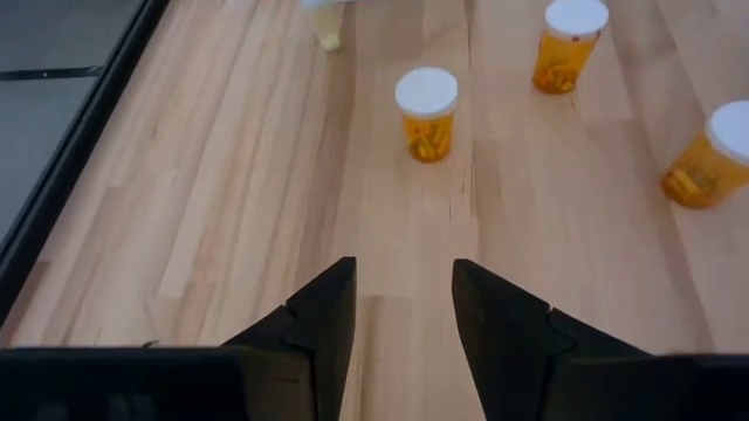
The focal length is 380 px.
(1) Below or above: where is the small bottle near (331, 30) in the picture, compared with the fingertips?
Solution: Above
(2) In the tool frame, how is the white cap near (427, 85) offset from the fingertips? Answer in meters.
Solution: 0.026 m to the right, 0.049 m up, 0.198 m forward
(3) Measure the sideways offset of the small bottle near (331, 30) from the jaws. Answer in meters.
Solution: 0.061 m to the left
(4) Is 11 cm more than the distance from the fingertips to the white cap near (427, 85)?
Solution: No
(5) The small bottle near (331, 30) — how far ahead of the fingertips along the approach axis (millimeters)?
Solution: 356 mm
